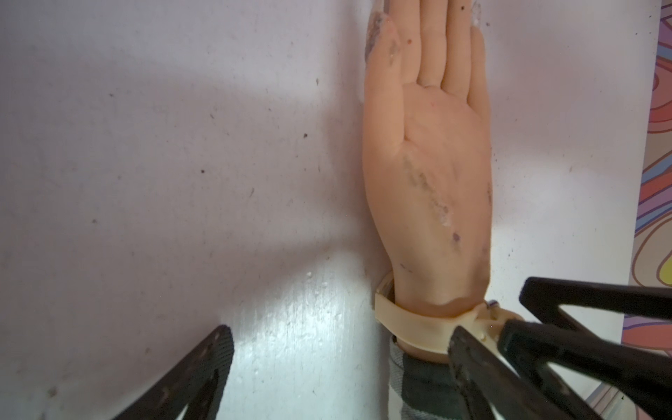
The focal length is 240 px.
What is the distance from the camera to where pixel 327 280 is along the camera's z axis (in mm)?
123

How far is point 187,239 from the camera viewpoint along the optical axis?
0.091 metres

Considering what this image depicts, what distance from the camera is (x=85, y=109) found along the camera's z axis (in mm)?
74

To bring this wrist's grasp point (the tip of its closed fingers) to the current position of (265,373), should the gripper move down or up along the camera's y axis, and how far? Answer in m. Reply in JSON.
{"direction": "down", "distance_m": 0.024}

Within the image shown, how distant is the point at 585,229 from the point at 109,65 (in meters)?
0.443

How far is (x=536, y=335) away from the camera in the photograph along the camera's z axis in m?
0.097

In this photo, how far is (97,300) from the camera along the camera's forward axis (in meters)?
0.080

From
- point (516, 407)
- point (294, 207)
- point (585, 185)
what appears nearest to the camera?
point (516, 407)

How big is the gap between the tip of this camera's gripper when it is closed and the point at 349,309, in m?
0.037

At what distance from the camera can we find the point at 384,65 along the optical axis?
0.325 feet

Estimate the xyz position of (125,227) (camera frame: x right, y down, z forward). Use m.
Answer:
(-0.073, 0.007, 0.081)

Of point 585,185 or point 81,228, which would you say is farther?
point 585,185

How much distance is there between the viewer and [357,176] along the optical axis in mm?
122

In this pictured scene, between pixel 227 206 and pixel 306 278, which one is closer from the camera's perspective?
pixel 227 206

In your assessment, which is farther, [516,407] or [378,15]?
[378,15]

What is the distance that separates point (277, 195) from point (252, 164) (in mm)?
16

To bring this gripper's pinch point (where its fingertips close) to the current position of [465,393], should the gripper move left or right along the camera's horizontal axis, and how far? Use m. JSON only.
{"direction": "right", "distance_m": 0.046}

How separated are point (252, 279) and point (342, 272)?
0.152 ft

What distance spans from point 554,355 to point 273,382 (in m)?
0.122

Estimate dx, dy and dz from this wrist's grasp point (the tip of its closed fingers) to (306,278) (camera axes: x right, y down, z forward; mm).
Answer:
(-15, -17, 22)

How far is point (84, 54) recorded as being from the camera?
0.072 m

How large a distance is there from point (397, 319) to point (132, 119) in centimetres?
13.6

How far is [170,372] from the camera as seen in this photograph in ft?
0.229

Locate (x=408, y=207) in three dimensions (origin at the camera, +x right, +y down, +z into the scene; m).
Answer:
(0.032, 0.000, 0.105)

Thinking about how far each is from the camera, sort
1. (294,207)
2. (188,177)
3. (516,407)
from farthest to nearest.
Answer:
1. (294,207)
2. (188,177)
3. (516,407)

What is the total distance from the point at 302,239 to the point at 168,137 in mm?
65

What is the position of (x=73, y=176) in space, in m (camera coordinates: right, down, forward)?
(-0.083, -0.009, 0.074)
